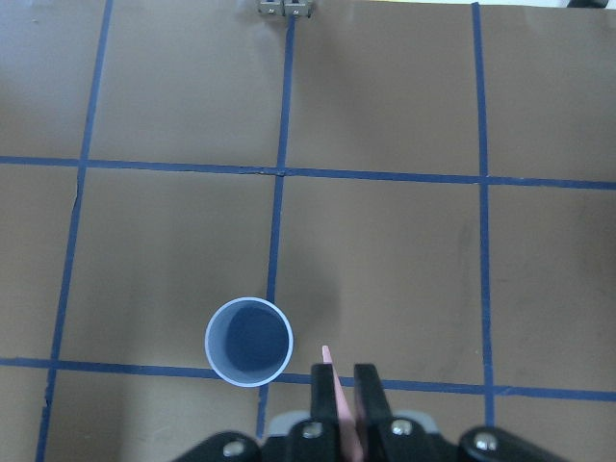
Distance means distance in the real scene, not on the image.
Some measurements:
Input: I'd like to know the distance between point (570, 387) and point (95, 73).
Output: Approximately 67.7 cm
Input: Estimate the true distance between point (544, 348) and point (551, 104).
Output: Approximately 29.4 cm
Input: How far into the scene is point (295, 142), counting from the camera?
Output: Approximately 54.8 cm
Input: What's the distance between point (295, 142) and point (352, 346)?
Output: Approximately 25.1 cm
Input: How far into the scene is point (95, 73), counting from the camera?
Output: Approximately 57.4 cm
Input: Distance of point (570, 387) from the lens?
Output: Approximately 48.5 cm
Input: Could you estimate how far point (544, 348) is from the camera?
Output: Approximately 49.4 cm
Input: the depth at point (352, 346)?
Output: Approximately 49.9 cm
